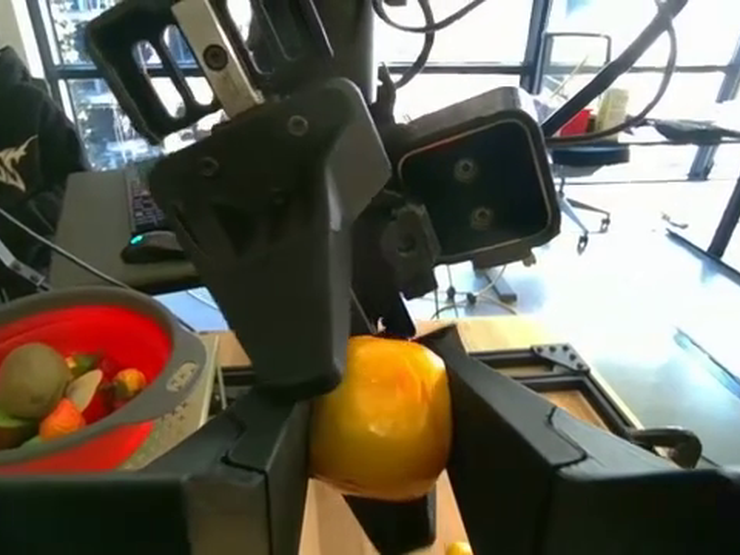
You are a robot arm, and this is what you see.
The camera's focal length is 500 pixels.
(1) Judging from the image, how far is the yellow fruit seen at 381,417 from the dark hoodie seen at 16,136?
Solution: about 154.7 cm
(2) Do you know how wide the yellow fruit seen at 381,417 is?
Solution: about 2.3 cm
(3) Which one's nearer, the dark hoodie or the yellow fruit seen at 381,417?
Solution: the yellow fruit
